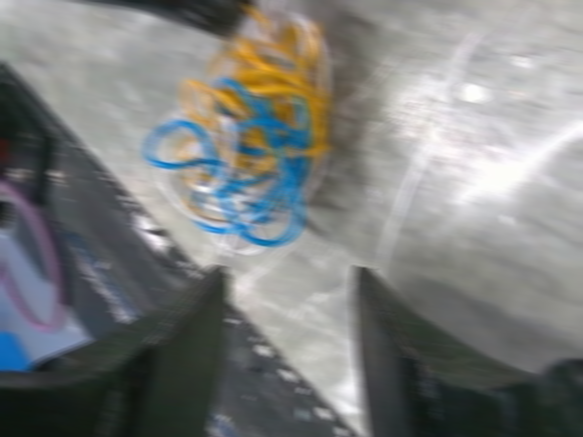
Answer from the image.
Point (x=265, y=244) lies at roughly 183 mm from the camera.
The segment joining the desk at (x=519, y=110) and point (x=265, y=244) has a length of 99 mm.
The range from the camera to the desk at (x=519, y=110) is 130 mm.
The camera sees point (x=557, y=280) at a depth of 130 mm.
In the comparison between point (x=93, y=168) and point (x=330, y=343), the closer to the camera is point (x=330, y=343).
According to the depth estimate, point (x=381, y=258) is 169 mm from the camera.
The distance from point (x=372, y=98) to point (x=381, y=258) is 55 mm.
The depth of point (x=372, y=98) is 160 mm.
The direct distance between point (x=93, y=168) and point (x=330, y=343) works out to 190 mm.
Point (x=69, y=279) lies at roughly 338 mm from the camera.
